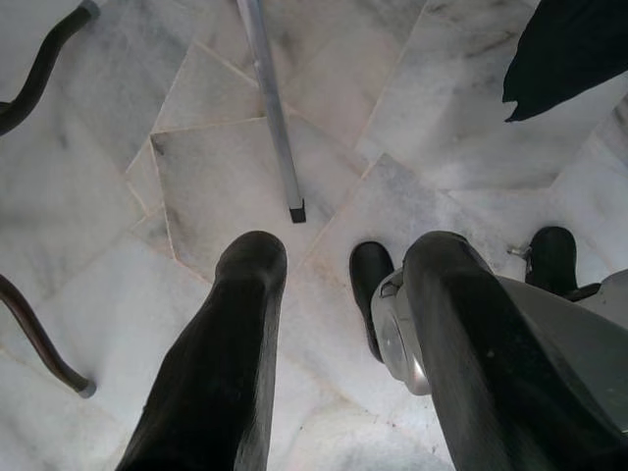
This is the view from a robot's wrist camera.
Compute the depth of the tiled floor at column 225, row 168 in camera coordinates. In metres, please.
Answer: 0.62
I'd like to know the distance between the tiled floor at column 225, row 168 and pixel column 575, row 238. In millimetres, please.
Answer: 552
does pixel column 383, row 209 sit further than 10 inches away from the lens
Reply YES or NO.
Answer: YES
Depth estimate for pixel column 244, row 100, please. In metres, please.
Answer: 0.61
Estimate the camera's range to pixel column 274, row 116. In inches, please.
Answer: 17
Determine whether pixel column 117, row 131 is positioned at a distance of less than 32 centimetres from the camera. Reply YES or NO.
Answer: NO
